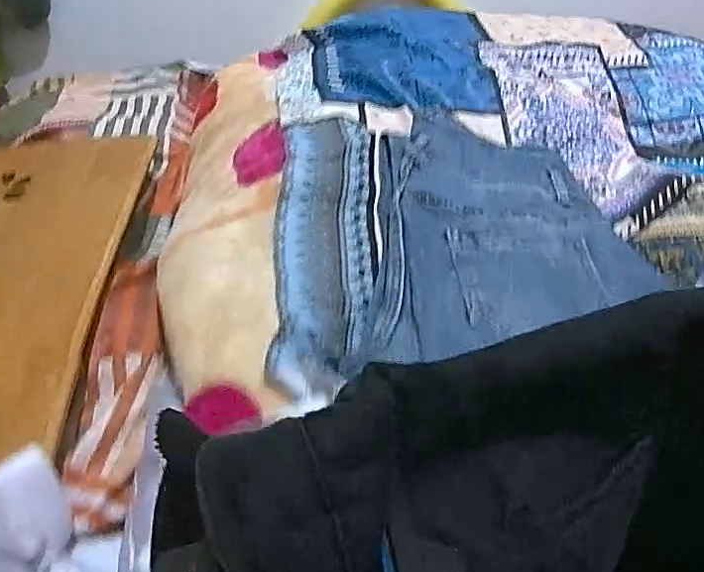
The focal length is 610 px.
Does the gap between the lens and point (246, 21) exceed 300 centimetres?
no
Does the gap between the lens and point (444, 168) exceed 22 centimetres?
yes
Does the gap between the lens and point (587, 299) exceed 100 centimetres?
no
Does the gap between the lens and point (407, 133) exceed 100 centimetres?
no
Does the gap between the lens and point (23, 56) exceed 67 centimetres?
yes
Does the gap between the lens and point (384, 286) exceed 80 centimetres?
no
